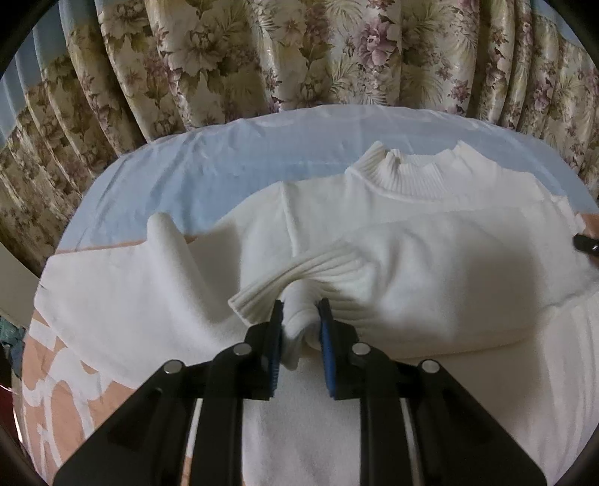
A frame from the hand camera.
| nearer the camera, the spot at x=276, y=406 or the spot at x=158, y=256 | spot at x=276, y=406 |
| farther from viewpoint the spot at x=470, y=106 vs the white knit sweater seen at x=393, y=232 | spot at x=470, y=106 |
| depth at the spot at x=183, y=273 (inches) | 5.1 |
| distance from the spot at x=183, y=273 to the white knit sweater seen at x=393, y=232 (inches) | 5.7 |
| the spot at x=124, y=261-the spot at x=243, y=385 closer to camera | spot at x=243, y=385 |
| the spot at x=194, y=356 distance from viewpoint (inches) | 4.9 |
